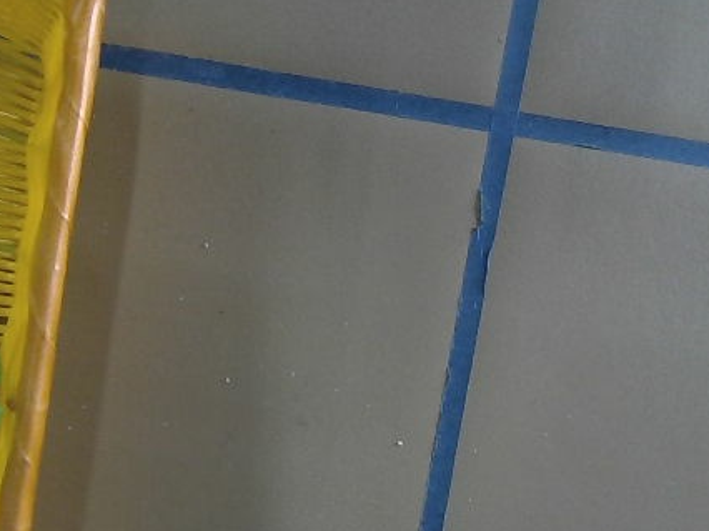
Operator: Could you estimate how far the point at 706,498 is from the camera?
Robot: 0.325 m or so.
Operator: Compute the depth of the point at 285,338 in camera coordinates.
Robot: About 0.324 m.
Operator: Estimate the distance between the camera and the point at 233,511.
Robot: About 0.331 m from the camera.
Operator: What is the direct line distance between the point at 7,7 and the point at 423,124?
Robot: 0.162 m
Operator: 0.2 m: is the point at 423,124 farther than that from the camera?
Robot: yes
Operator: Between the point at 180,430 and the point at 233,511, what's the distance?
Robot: My estimate is 0.042 m.
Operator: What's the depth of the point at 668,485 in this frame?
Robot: Roughly 0.325 m from the viewpoint.
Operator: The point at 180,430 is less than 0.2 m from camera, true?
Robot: no
